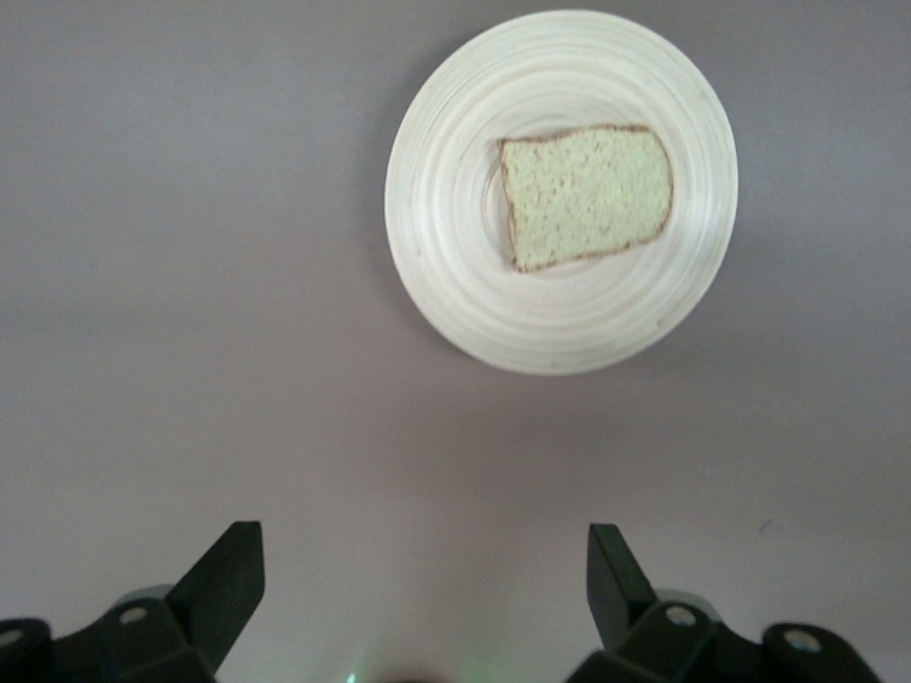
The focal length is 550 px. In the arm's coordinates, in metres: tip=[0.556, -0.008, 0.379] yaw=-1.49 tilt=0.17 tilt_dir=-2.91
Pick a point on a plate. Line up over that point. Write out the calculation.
Plate: pixel (457, 271)
Spot straight below the gripper: (437, 317)
Gap right in the picture ≈ 0.019 m
Gap up in the picture ≈ 0.041 m
Picture right, in the arm's axes = (cos(yaw), sin(yaw)) = (cos(-1.49), sin(-1.49)) = (0.081, -0.997)
Picture up, in the arm's axes = (-sin(yaw), cos(yaw)) = (0.997, 0.081)
Move = gap right * picture right + gap up * picture up = 0.019 * (0.081, -0.997) + 0.041 * (0.997, 0.081) = (0.042, -0.016) m
New position = tip + move = (0.556, -0.008) + (0.042, -0.016) = (0.598, -0.024) m
Distance to move = sqrt(0.042^2 + (-0.016)^2) = 0.045 m
Lined up to begin with (within 0.02 m)? 0.045 >= 0.02, so no
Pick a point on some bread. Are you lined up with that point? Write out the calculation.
Bread: pixel (590, 194)
Spot straight below the gripper: (437, 317)
Gap right in the picture ≈ 0.136 m
Gap up in the picture ≈ 0.105 m
Picture right, in the arm's axes = (cos(yaw), sin(yaw)) = (cos(-1.49), sin(-1.49)) = (0.081, -0.997)
Picture up, in the arm's axes = (-sin(yaw), cos(yaw)) = (0.997, 0.081)
Move = gap right * picture right + gap up * picture up = 0.136 * (0.081, -0.997) + 0.105 * (0.997, 0.081) = (0.116, -0.127) m
New position = tip + move = (0.556, -0.008) + (0.116, -0.127) = (0.672, -0.135) m
Distance to move = sqrt(0.116^2 + (-0.127)^2) = 0.172 m
Lined up (within 0.02 m)? 0.172 >= 0.02, so no
